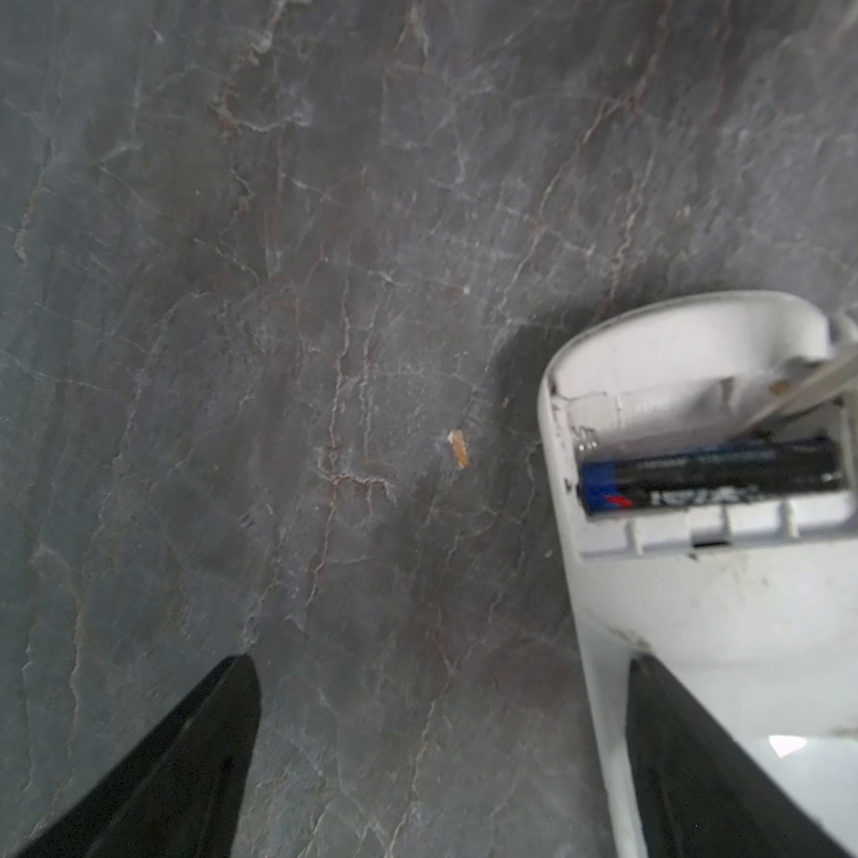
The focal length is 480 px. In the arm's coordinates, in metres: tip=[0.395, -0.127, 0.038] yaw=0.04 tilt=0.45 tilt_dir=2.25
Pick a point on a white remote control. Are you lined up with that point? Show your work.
White remote control: at (738, 594)
Spot straight below the gripper: (464, 614)
Offset right in the picture ≈ 0.055 m
Offset up in the picture ≈ 0.022 m
Picture right, in the arm's axes = (cos(yaw), sin(yaw)) = (cos(0.04), sin(0.04)) = (0.999, 0.040)
Picture up, in the arm's axes = (-sin(yaw), cos(yaw)) = (-0.040, 0.999)
Move = offset right × picture right + offset up × picture up = 0.055 × (0.999, 0.040) + 0.022 × (-0.040, 0.999) = (0.054, 0.024) m
Target = tip + move = (0.395, -0.127) + (0.054, 0.024) = (0.449, -0.103) m
Length of the move = √(0.054² + 0.024²) = 0.059 m
Lined up (within 0.02 m)? 0.059 ≥ 0.02, so no
